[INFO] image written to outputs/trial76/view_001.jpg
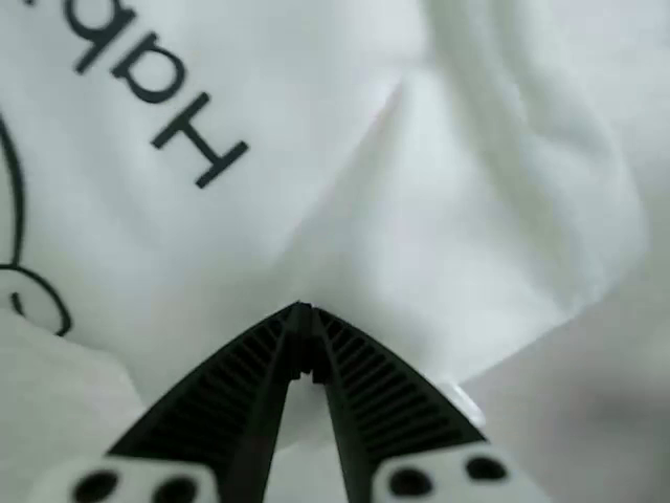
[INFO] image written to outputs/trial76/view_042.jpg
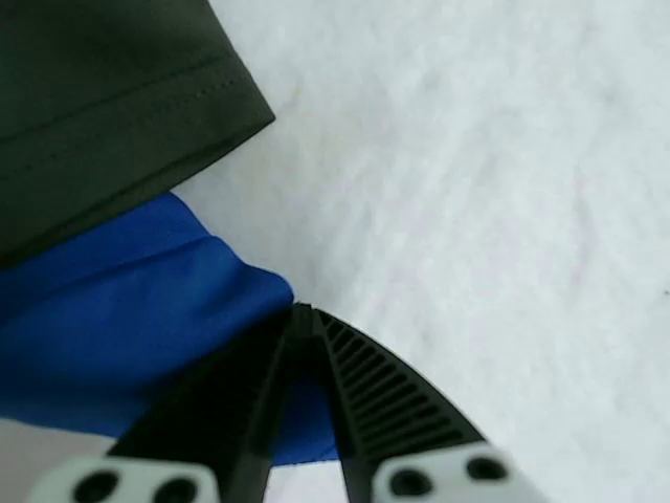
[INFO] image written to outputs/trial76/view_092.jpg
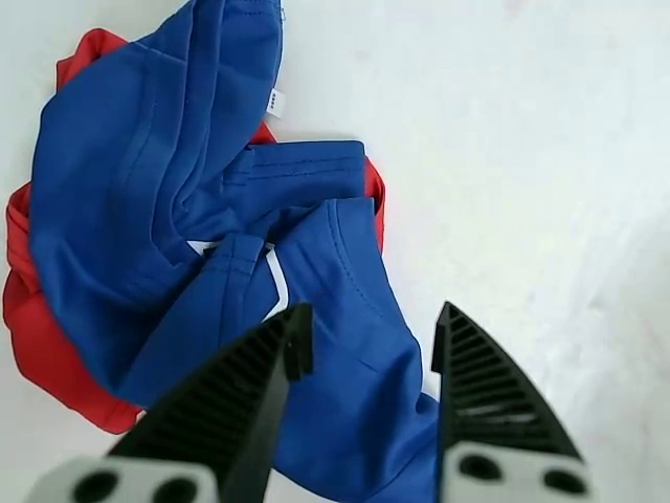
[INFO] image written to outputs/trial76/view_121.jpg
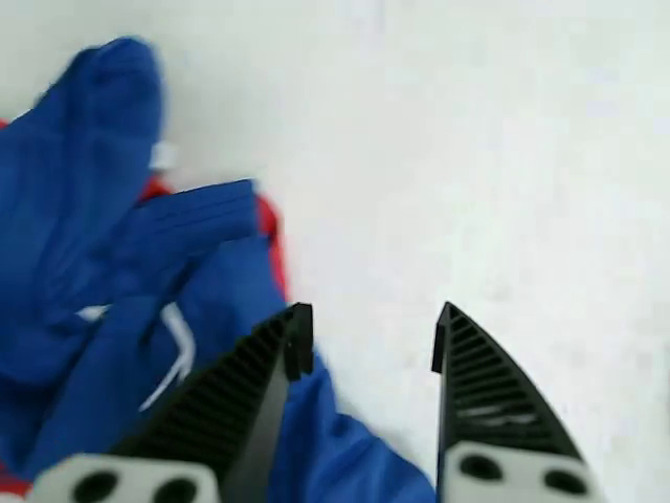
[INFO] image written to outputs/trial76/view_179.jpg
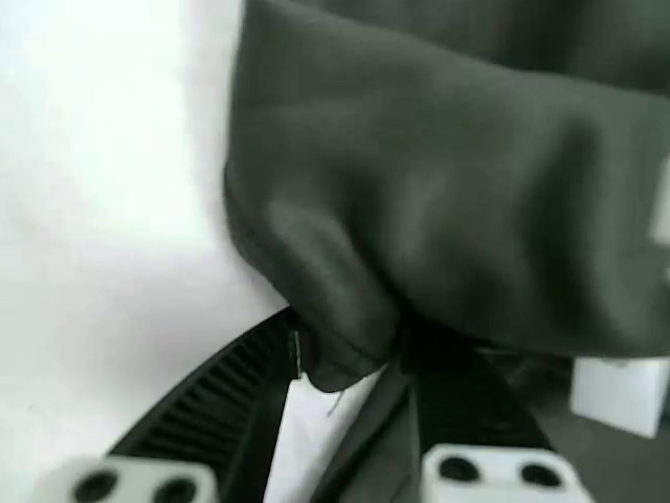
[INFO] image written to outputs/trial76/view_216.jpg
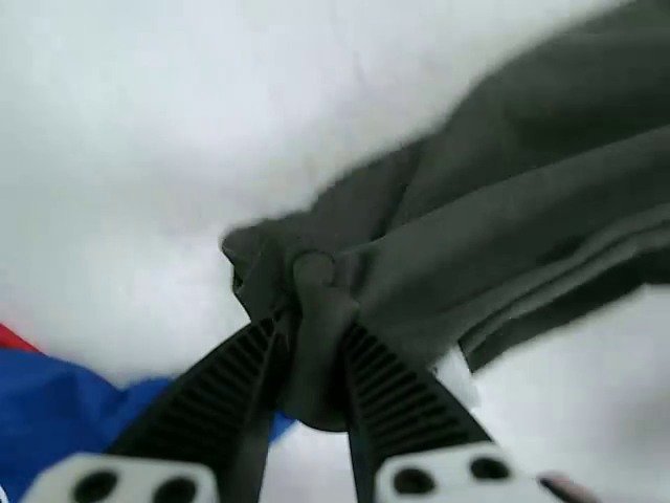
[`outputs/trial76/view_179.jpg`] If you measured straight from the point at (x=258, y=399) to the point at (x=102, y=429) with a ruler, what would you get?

0.072 metres

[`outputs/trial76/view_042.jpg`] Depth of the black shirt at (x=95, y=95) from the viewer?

0.100 metres

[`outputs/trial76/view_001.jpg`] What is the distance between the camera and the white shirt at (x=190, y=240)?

0.143 metres

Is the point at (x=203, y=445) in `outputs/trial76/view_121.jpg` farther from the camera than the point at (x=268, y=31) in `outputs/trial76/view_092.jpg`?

no

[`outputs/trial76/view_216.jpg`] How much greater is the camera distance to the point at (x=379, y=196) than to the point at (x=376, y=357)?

0.103 metres

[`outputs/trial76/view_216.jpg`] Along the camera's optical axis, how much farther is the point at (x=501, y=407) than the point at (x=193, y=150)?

0.045 metres

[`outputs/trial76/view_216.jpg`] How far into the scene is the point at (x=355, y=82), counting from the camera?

0.199 metres

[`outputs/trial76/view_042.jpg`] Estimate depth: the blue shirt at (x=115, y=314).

0.103 metres

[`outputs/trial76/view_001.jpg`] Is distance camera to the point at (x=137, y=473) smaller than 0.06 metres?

no

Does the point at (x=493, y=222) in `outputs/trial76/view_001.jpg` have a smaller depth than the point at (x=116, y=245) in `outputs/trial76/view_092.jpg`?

yes

